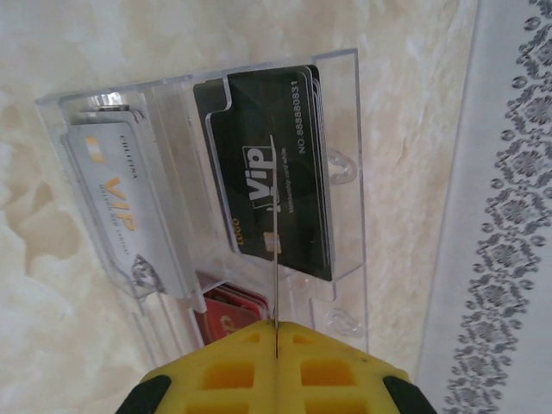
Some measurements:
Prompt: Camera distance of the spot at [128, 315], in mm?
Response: Relative to the camera, the spot at [128, 315] sits at a depth of 202 mm.

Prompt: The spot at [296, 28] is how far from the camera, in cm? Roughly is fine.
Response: From the lens, the spot at [296, 28] is about 23 cm away.

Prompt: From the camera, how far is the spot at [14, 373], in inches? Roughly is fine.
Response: From the lens, the spot at [14, 373] is about 7 in away.

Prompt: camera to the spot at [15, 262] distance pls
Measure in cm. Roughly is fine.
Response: From where the picture was taken, the spot at [15, 262] is about 16 cm away.

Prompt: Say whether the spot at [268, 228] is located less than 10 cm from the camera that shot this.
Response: No.

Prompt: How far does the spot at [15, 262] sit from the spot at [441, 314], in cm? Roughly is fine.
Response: The spot at [15, 262] lies at a distance from the spot at [441, 314] of about 53 cm.

